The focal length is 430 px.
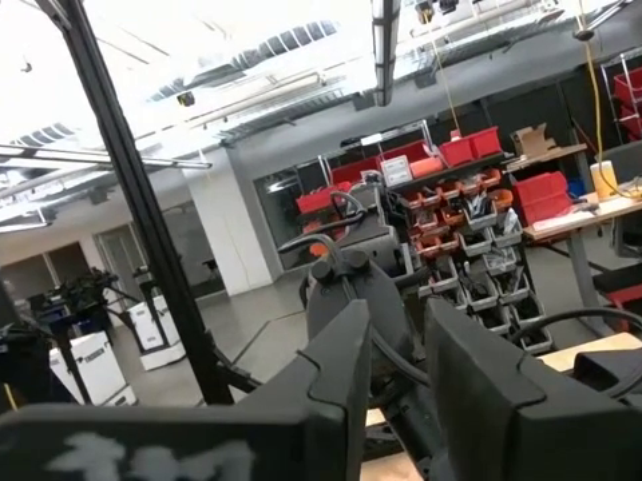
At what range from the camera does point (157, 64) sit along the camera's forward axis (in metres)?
4.00

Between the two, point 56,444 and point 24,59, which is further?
point 24,59

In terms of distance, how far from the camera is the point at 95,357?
3759 mm

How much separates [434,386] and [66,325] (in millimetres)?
4394

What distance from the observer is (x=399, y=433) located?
0.970ft

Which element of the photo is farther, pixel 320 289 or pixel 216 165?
pixel 216 165

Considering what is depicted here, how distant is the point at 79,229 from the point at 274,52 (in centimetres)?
303.9

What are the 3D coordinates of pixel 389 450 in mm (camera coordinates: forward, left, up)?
(718, -117, -355)

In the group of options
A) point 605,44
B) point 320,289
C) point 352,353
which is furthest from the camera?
point 605,44

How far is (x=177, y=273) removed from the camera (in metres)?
0.72

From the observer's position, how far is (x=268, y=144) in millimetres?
5362

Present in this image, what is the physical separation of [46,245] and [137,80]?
2329mm

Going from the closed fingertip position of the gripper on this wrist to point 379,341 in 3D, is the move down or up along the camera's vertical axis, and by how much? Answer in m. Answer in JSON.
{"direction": "down", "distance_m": 0.041}

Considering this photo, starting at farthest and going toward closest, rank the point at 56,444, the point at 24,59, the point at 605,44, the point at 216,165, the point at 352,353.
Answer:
the point at 216,165 → the point at 605,44 → the point at 24,59 → the point at 352,353 → the point at 56,444

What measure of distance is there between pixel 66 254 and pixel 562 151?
5.48 m

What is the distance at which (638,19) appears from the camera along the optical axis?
4.30 m

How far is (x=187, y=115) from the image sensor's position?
484.5 centimetres

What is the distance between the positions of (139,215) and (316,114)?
4738 millimetres

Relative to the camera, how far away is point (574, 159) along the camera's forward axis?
165.82 inches

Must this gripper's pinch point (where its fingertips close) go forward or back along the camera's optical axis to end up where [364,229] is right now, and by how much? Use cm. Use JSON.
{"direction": "forward", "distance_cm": 31.8}

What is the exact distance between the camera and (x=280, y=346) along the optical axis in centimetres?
403.0

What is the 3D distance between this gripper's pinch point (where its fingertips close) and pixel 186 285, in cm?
67.5

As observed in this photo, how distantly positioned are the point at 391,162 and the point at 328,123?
308.1 centimetres

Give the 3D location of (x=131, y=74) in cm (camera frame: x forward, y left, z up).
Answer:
(399.5, 168.2, 148.8)

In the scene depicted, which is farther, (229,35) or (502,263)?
(229,35)

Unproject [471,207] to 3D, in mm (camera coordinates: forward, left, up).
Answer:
(2160, -771, 167)

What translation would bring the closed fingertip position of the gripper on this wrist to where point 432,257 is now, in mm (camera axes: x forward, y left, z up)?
(2159, -578, -70)
